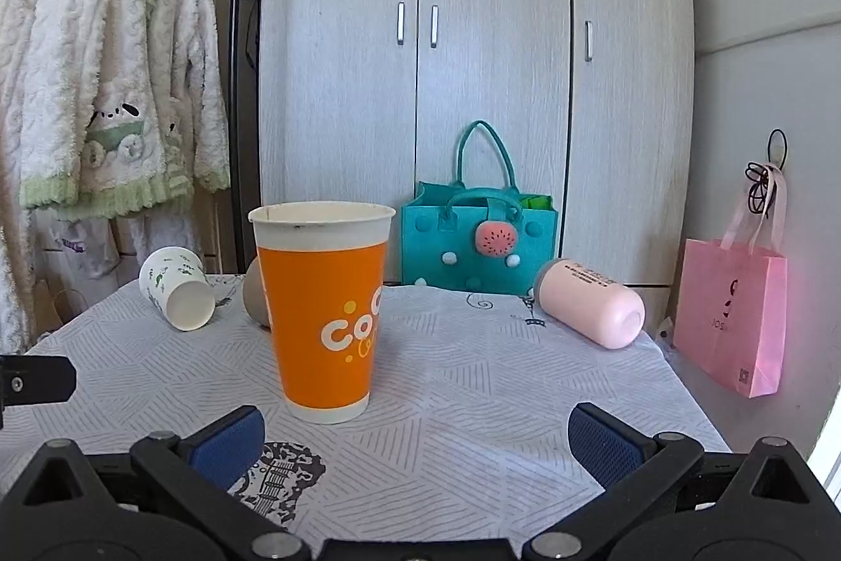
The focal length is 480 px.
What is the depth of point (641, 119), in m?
0.990
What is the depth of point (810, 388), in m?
0.592
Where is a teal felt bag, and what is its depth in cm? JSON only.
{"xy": [472, 239], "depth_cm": 87.6}
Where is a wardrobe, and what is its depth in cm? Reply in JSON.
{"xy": [472, 18], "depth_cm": 90.5}
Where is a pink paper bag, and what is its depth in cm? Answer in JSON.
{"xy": [733, 317], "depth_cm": 76.5}
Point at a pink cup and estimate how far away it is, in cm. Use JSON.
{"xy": [589, 300], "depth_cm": 42.1}
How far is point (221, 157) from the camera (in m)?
0.936
